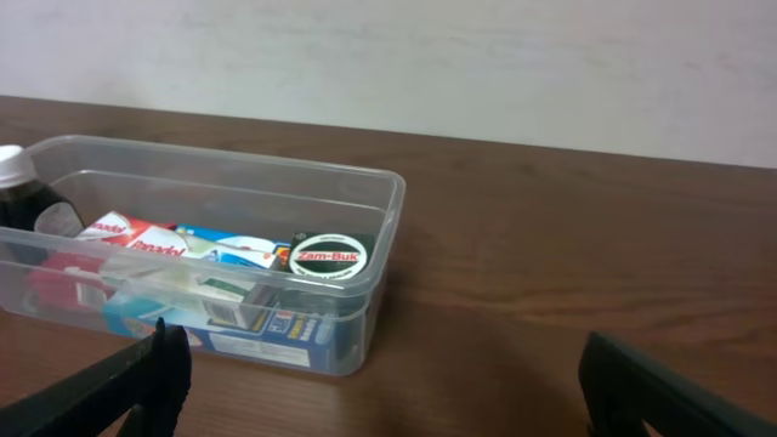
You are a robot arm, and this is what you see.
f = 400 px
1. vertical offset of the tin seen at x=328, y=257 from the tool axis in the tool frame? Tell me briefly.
It's 76 millimeters down.
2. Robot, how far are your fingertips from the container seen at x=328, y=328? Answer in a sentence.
Distance from the claw tips to the container seen at x=328, y=328 is estimated at 154 millimeters.
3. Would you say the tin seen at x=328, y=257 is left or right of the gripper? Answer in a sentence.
Horizontally, the tin seen at x=328, y=257 is offset from the gripper to the left.
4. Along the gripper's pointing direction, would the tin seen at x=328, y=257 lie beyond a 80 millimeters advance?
yes
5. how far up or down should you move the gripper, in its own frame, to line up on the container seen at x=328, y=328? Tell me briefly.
The gripper should go 91 millimeters down.
